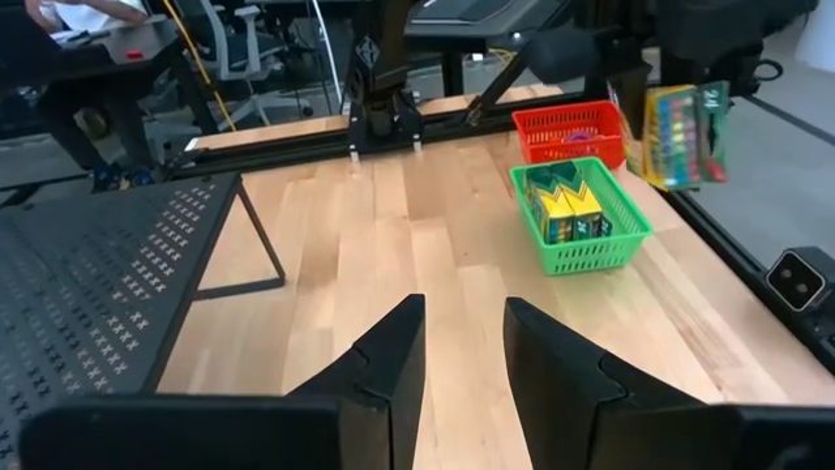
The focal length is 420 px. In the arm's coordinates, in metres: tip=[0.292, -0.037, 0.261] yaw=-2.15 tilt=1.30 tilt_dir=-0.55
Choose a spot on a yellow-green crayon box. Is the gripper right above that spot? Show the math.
Yellow-green crayon box: at (680, 131)
Where the gripper would land: below the picture
Error right in the picture: about 0.178 m
Error up in the picture: about 0.224 m
Picture right, in the arm's axes = (cos(yaw), sin(yaw)) = (cos(-2.15), sin(-2.15)) = (-0.547, -0.837)
Picture up, in the arm's axes = (-sin(yaw), cos(yaw)) = (0.837, -0.547)
Move = error right * picture right + error up * picture up = 0.178 * (-0.547, -0.837) + 0.224 * (0.837, -0.547) = (0.090, -0.272) m
New position = tip + move = (0.292, -0.037) + (0.090, -0.272) = (0.382, -0.309) m
Length of the move = sqrt(0.090^2 + (-0.272)^2) = 0.287 m
Lined up (within 0.02 m)? 0.287 >= 0.02, so no
